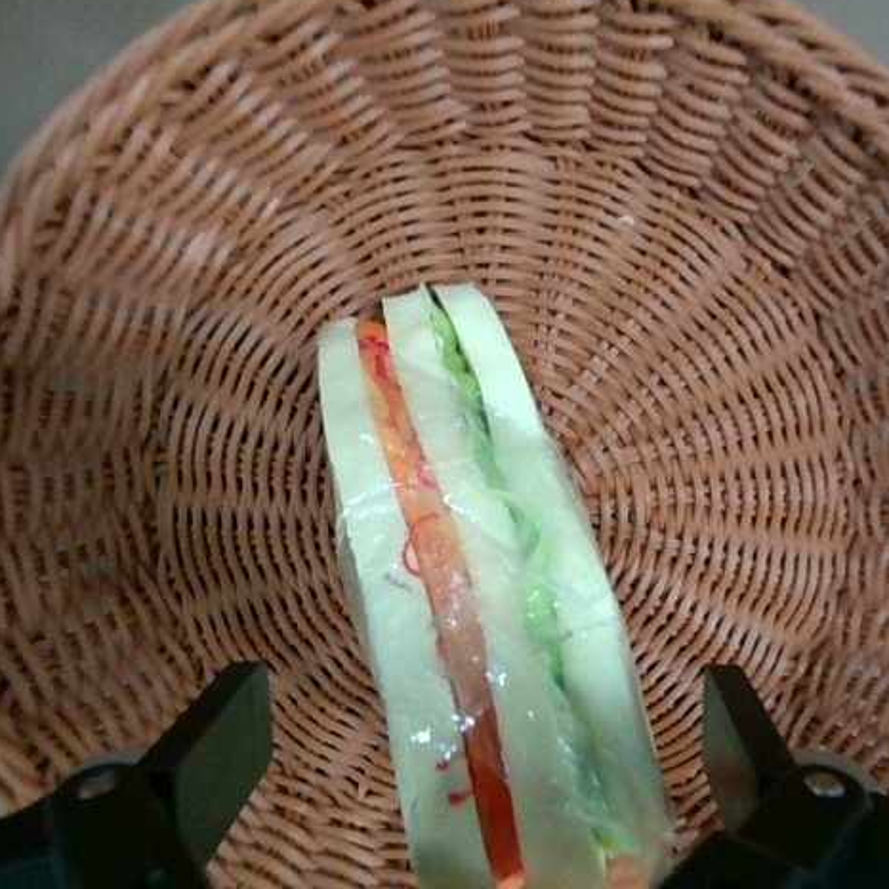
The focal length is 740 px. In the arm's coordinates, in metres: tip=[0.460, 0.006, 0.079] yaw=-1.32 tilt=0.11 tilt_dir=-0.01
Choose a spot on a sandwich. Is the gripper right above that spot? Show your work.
Sandwich: at (487, 624)
Going straight down, the gripper lands at: (492, 678)
Gap right in the picture ≈ 0.001 m
Gap up in the picture ≈ 0.018 m
Picture right, in the arm's axes = (cos(yaw), sin(yaw)) = (cos(-1.32), sin(-1.32)) = (0.248, -0.969)
Picture up, in the arm's axes = (-sin(yaw), cos(yaw)) = (0.969, 0.248)
Move = gap right × picture right + gap up × picture up = 0.001 × (0.248, -0.969) + 0.018 × (0.969, 0.248) = (0.018, 0.003) m
Goal = tip + move = (0.460, 0.006) + (0.018, 0.003) = (0.478, 0.009) m
Distance to move = √(0.018² + 0.003²) = 0.018 m
Lined up (within 0.02 m)? 0.018 < 0.02, so yes
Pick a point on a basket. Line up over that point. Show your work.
Basket: at (828, 355)
Going straight down, the gripper lands at: (492, 678)
Gap right in the picture ≈ 0.102 m
Gap up in the picture ≈ 0.073 m
Picture right, in the arm's axes = (cos(yaw), sin(yaw)) = (cos(-1.32), sin(-1.32)) = (0.248, -0.969)
Picture up, in the arm's axes = (-sin(yaw), cos(yaw)) = (0.969, 0.248)
Move = gap right × picture right + gap up × picture up = 0.102 × (0.248, -0.969) + 0.073 × (0.969, 0.248) = (0.096, -0.081) m
Goal = tip + move = (0.460, 0.006) + (0.096, -0.081) = (0.556, -0.075) m
Distance to move = √(0.096² + (-0.081)²) = 0.126 m
Lined up to begin with (within 0.02 m)? 0.126 ≥ 0.02, so no
